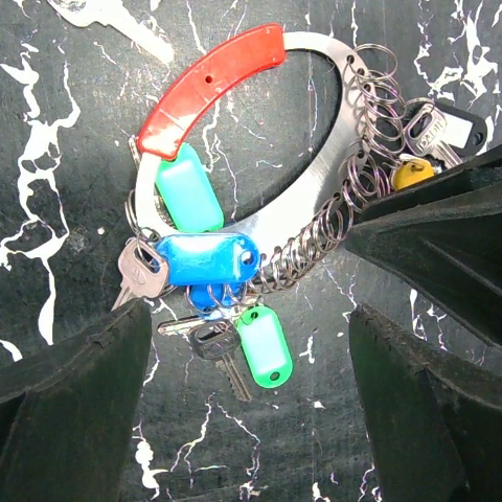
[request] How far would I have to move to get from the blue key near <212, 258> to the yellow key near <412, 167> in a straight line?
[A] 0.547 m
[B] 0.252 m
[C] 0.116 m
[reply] [C] 0.116 m
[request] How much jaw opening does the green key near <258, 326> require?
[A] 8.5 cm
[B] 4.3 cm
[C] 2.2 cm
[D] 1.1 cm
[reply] [C] 2.2 cm
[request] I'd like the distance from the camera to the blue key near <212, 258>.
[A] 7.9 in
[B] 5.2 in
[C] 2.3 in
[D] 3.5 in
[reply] [A] 7.9 in
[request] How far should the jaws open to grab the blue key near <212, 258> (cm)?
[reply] 2.2 cm.
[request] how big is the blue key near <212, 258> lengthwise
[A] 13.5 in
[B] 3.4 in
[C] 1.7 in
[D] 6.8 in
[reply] [C] 1.7 in
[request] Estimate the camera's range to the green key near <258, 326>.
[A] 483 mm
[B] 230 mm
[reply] [B] 230 mm
